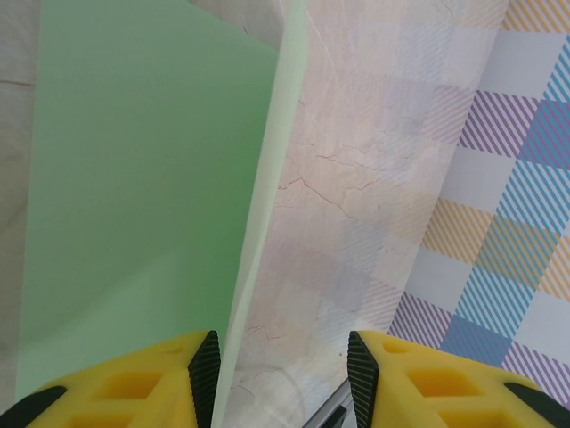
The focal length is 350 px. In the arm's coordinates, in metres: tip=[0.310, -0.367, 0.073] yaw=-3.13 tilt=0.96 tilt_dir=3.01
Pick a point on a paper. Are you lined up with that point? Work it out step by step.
Paper: pixel (143, 178)
Where the gripper would land if it went straight down: (154, 272)
Error right in the image ~ 0.003 m
Error up in the image ~ 0.034 m
Image right, in the arm's axes = (cos(yaw), sin(yaw)) = (cos(-3.13), sin(-3.13)) = (-1.000, -0.012)
Image up, in the arm's axes = (-sin(yaw), cos(yaw)) = (0.012, -1.000)
Move = error right * image right + error up * image up = 0.003 * (-1.000, -0.012) + 0.034 * (0.012, -1.000) = (-0.003, -0.034) m
Goal = tip + move = (0.310, -0.367) + (-0.003, -0.034) = (0.307, -0.401) m
Length of the move = sqrt((-0.003)**2 + (-0.034)**2) = 0.034 m
Lined up (within 0.02 m)? 0.034 >= 0.02, so no
